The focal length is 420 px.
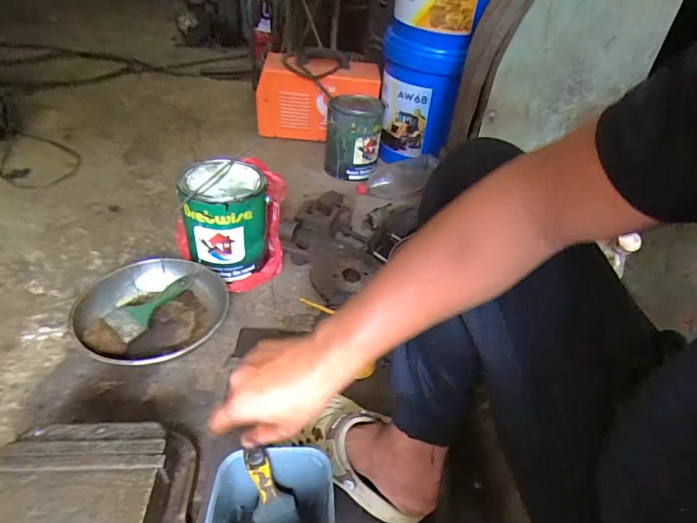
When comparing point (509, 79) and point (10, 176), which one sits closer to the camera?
point (509, 79)

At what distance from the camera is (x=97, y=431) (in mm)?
524

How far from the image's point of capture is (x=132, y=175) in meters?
1.349

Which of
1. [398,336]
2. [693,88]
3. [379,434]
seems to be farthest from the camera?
[379,434]

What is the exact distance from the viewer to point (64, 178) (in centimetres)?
128.7

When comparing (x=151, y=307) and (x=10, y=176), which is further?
(x=10, y=176)

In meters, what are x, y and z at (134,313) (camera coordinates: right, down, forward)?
(-0.393, 0.097, 0.791)

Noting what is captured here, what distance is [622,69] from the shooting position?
2.434 feet

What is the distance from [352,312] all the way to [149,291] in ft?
2.197

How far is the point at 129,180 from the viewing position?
1322mm

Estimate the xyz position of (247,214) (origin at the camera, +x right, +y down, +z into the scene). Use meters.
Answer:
(-0.198, -0.093, 0.831)

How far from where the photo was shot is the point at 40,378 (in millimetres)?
724

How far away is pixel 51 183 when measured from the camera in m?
1.257

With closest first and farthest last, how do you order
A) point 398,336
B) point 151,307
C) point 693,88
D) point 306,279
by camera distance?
point 693,88 → point 398,336 → point 151,307 → point 306,279

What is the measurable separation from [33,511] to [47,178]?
1.114 meters

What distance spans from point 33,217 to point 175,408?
29.37 inches

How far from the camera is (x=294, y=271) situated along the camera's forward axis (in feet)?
3.200

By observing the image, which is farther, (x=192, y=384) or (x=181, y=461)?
(x=192, y=384)

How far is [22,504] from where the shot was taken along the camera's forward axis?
0.460m

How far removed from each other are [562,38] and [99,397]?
0.985m

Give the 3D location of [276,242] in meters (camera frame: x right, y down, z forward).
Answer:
(-0.162, -0.042, 0.960)

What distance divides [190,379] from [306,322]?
0.784ft

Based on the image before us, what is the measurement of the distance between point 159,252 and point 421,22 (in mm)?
877
